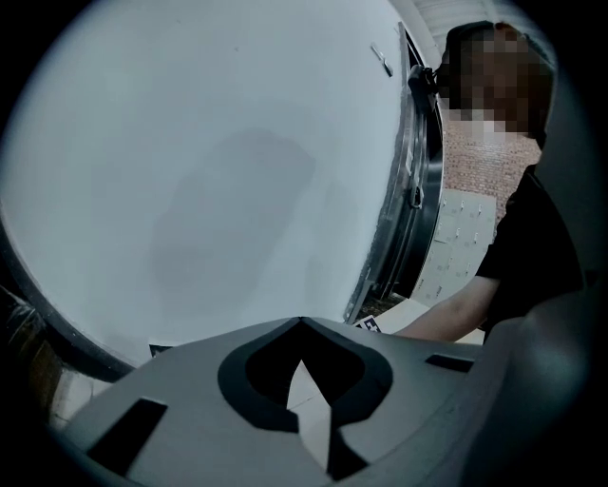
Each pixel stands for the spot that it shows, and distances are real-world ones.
The vector from the spot at pixel (x=419, y=152) to the spot at pixel (x=403, y=232) has a length of 91.0 cm.
Checking the spot at pixel (x=288, y=190) against the spot at pixel (x=403, y=232), the one with less depth is the spot at pixel (x=288, y=190).
When the spot at pixel (x=298, y=235) and the spot at pixel (x=420, y=218) are compared by distance to the camera, the closer is the spot at pixel (x=298, y=235).
The distance between the lens and the spot at pixel (x=287, y=146) is 24.7 cm.
Along the camera's viewing axis, the spot at pixel (x=294, y=113) is 23.7 cm out.
The camera is separated from the spot at pixel (x=419, y=152) by 115.6 cm.
